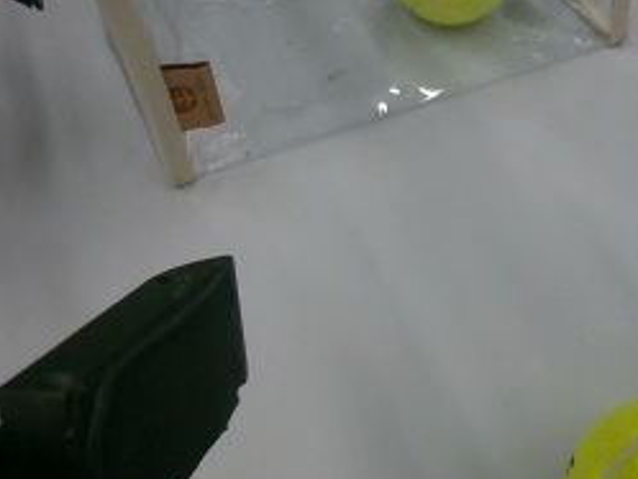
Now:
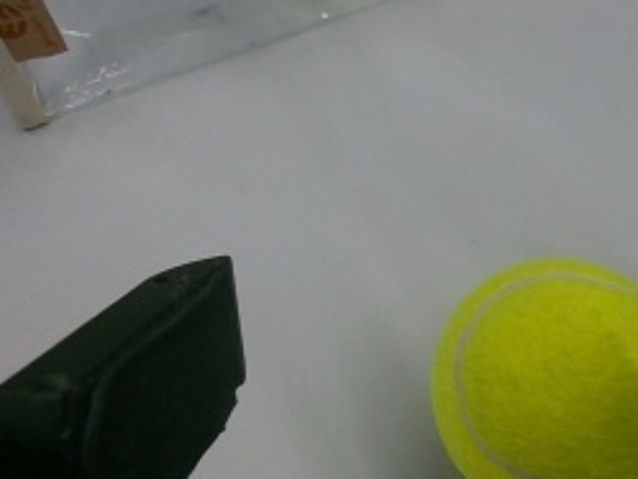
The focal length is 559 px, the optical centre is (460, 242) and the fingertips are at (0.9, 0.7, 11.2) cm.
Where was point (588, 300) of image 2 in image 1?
out of view
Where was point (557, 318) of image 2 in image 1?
out of view
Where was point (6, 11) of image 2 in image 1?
[184, 91]
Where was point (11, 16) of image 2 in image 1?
[187, 95]
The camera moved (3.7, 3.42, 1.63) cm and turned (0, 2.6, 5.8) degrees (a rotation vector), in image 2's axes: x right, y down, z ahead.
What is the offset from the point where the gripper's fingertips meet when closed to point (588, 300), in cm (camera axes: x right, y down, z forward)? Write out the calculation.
Match in image 1: out of view, so can't triangulate
Depth by eye ≈ 12.5 cm
Right of the camera = (x - centre x) × depth / focal length = (588 - 460) × 12.5 / 559 = 2.9 cm
Down from the camera = (y - centre y) × depth / focal length = (300 - 242) × 12.5 / 559 = 1.3 cm
Offset = (right, down, depth) - fingertips = (2.9, 1.3, 12.5) - (0.9, 0.7, 11.2) = (2.0, 0.6, 1.3) cm
Is that point where the fingertips would close? maybe
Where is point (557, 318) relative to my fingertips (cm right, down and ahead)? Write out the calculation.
Match in image 1: out of view, so can't triangulate
Depth by eye ≈ 12.3 cm
Right of the camera = (x - centre x) × depth / focal length = (557 - 460) × 12.3 / 559 = 2.1 cm
Down from the camera = (y - centre y) × depth / focal length = (318 - 242) × 12.3 / 559 = 1.7 cm
Offset = (right, down, depth) - fingertips = (2.1, 1.7, 12.3) - (0.9, 0.7, 11.2) = (1.2, 1.0, 1.1) cm
Is that point where the fingertips would close? maybe
